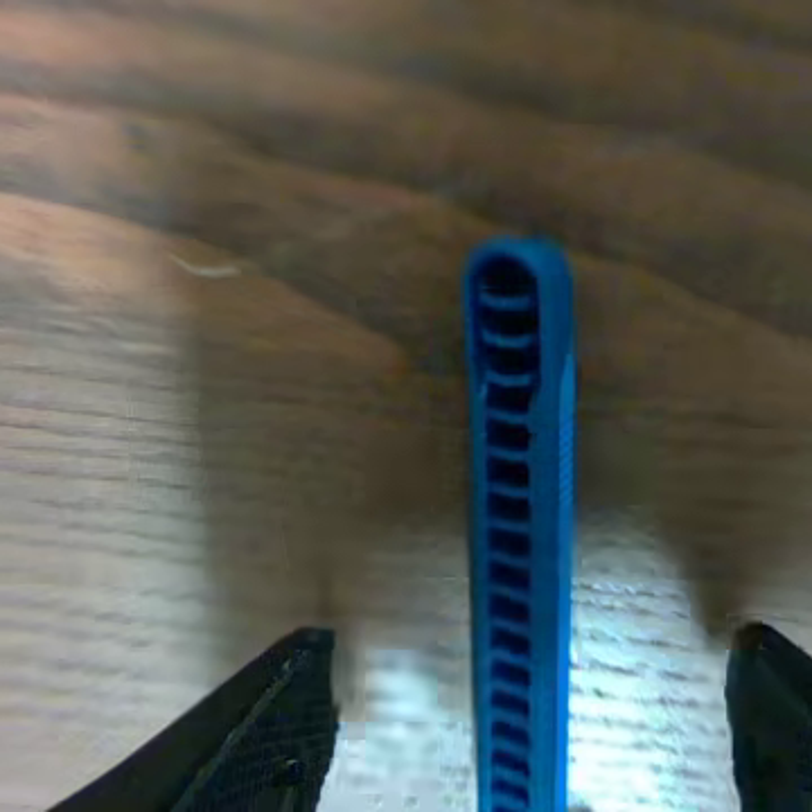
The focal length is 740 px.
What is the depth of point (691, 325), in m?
0.092
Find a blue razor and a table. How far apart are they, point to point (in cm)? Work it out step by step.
Blue razor: pixel (519, 497), depth ≈ 9.3 cm
Table: pixel (14, 452), depth ≈ 9.3 cm
Offset across the image ≈ 6.5 cm
Depth offset = 9.3 − 9.3 = 0.0 cm
Total distance = √(offset across the image² + depth offset²) = √(6.5² + 0.0²) = 6.5 cm
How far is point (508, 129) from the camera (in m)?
0.085
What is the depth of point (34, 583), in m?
0.098
